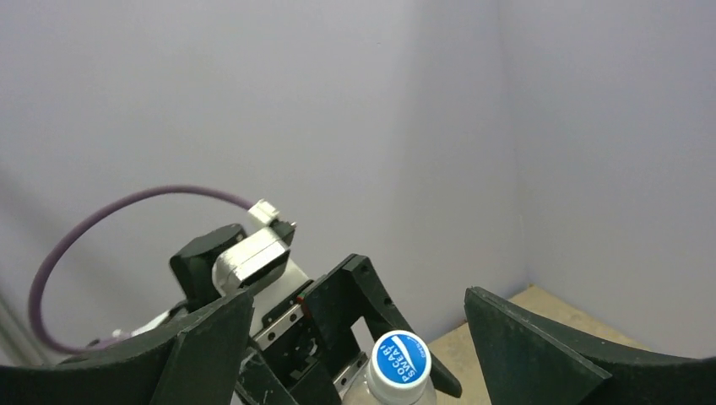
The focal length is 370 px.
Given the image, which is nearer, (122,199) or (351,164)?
(122,199)

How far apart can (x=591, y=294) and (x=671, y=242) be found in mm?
243

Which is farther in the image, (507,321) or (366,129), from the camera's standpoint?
(366,129)

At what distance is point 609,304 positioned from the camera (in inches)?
31.18

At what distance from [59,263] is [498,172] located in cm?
91.6

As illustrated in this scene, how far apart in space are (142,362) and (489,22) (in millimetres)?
898

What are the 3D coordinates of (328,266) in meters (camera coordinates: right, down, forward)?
(-0.078, 0.130, 0.801)

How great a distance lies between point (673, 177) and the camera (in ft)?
1.94

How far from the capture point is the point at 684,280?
2.065ft

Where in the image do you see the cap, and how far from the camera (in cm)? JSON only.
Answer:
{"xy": [400, 366], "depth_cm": 17.7}

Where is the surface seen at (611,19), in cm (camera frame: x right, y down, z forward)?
(40.8, -30.9, 59.7)

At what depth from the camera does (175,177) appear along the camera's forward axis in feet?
2.15

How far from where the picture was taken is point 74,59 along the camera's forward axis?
1.867 ft

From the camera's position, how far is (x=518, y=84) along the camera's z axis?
32.09 inches

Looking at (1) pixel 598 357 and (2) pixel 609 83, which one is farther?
(2) pixel 609 83

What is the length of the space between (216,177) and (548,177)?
709 mm

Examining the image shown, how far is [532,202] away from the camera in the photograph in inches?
35.42

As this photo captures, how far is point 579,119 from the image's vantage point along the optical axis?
27.89 inches
